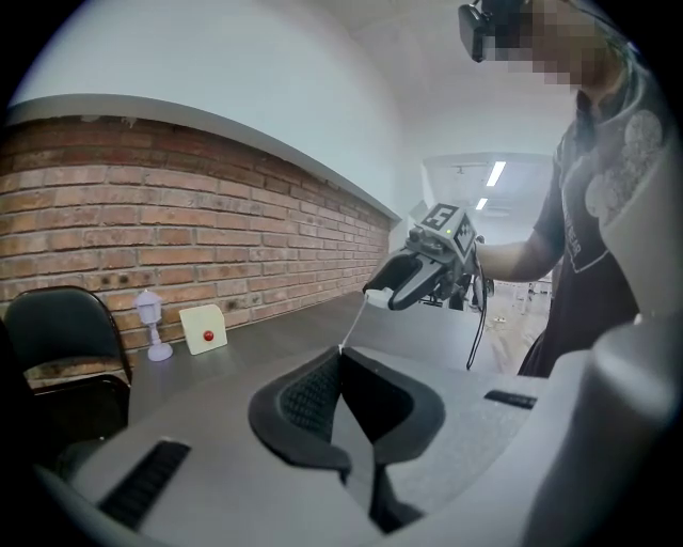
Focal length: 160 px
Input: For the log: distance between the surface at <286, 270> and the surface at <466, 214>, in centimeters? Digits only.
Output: 67.6
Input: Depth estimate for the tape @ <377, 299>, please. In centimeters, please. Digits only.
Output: 22.7
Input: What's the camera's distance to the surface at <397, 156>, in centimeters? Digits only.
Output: 142.5
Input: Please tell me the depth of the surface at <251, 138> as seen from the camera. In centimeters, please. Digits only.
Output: 41.7
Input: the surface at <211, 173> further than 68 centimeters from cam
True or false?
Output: false
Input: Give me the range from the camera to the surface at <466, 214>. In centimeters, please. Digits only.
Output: 20.0
